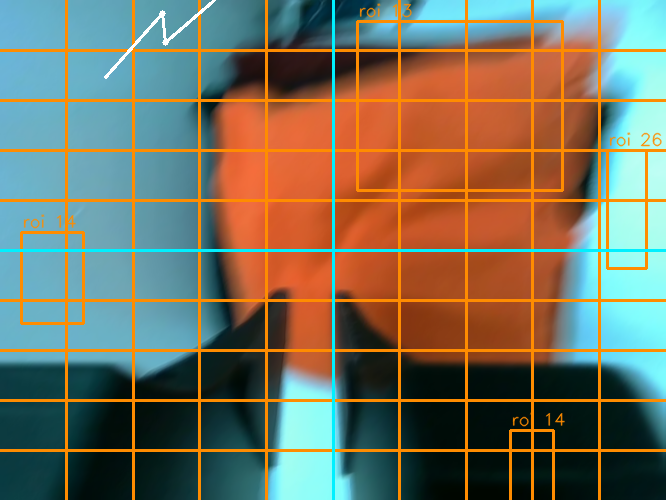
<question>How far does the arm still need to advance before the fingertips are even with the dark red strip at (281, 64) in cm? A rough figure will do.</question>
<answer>23 cm.</answer>
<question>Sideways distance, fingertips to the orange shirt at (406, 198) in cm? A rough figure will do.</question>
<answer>5 cm right.</answer>
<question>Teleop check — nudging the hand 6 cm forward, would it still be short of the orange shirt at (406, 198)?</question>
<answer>Yes.</answer>
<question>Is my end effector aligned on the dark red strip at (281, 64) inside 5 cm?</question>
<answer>Yes.</answer>
